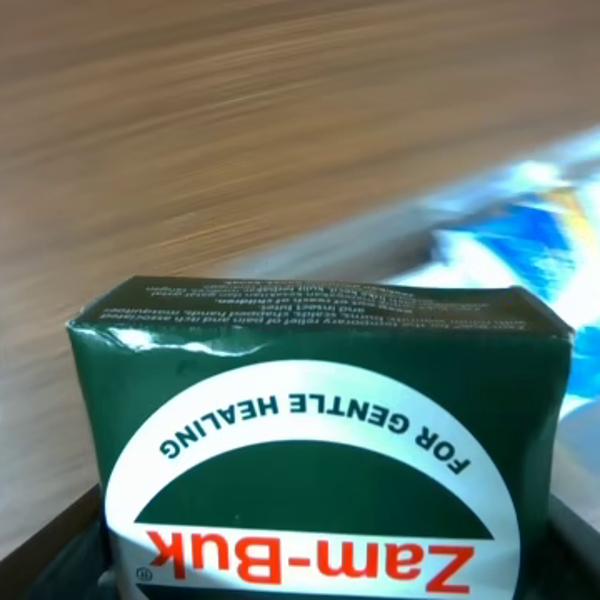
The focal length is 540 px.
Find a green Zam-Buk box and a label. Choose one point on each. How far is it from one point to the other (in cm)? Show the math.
Green Zam-Buk box: pixel (324, 415), depth ≈ 6.5 cm
Label: pixel (282, 400), depth ≈ 6.5 cm
Difference in the image plane ≈ 0.5 cm
Depth difference = 6.5 - 6.5 = 0.0 cm
Total distance = sqrt(difference in the image plane^2 + depth difference^2) = sqrt(0.5^2 + 0.0^2) = 0.5 cm
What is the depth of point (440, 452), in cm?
6.5
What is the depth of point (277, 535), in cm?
7.0
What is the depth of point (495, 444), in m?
0.07
